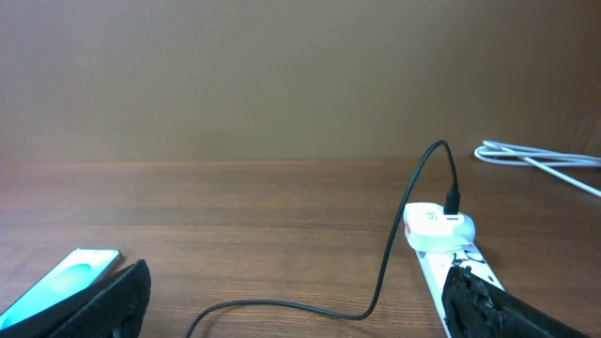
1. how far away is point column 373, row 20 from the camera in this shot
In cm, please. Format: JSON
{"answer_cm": 51.9}
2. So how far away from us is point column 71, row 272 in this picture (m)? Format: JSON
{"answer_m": 0.354}
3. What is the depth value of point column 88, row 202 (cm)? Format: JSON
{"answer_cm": 51.9}
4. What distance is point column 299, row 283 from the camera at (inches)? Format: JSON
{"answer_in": 13.2}
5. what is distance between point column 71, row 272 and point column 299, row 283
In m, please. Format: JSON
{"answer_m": 0.267}
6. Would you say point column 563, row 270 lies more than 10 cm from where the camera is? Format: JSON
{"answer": true}
